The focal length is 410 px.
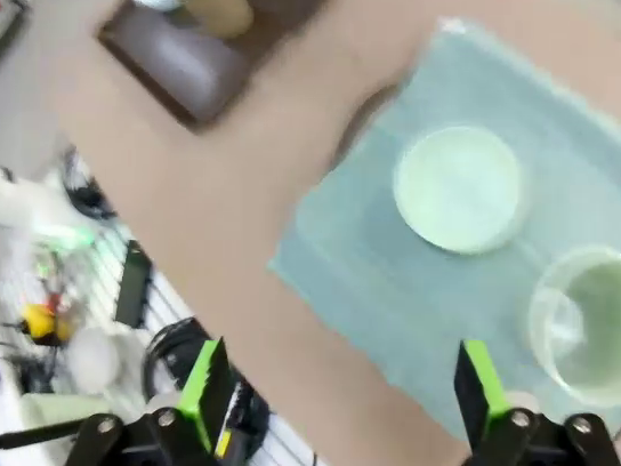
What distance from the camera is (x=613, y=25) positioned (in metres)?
0.399

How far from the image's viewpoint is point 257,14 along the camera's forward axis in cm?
52.8

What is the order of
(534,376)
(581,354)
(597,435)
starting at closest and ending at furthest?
(597,435) → (581,354) → (534,376)

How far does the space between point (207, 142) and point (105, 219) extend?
1.147ft

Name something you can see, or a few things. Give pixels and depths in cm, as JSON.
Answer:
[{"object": "mat", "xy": [344, 279], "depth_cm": 40.3}]

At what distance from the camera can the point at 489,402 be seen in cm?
9.7

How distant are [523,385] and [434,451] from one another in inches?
4.27

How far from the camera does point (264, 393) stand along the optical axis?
42.3cm

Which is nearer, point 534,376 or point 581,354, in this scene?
point 581,354

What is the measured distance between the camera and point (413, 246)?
0.395 m

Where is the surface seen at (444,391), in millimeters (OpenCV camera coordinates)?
(125, 150, 358)

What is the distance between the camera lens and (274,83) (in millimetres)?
493

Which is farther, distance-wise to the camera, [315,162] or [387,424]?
[315,162]

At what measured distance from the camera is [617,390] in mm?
195

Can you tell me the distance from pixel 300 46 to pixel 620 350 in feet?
1.573

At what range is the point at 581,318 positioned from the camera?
312mm

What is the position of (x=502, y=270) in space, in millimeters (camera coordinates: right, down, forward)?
(181, 36, 362)

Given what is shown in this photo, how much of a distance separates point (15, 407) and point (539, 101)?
104.2cm
